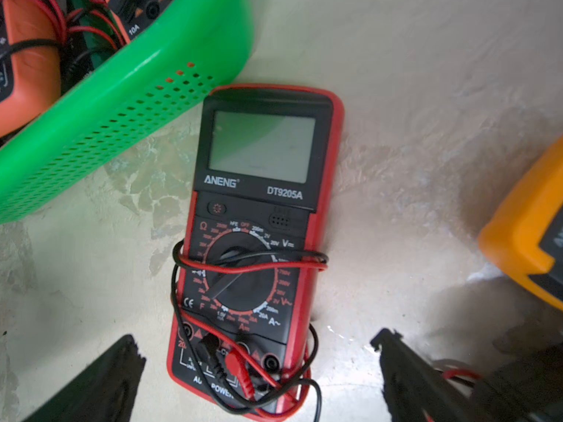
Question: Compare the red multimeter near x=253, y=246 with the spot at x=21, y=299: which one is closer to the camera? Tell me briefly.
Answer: The red multimeter near x=253, y=246.

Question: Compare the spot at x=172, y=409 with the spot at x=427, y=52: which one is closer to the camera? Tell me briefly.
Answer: The spot at x=427, y=52.

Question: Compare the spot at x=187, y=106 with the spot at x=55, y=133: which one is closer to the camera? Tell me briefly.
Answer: The spot at x=55, y=133.

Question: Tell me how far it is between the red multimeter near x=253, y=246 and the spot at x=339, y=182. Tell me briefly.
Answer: Estimated: 70 millimeters.

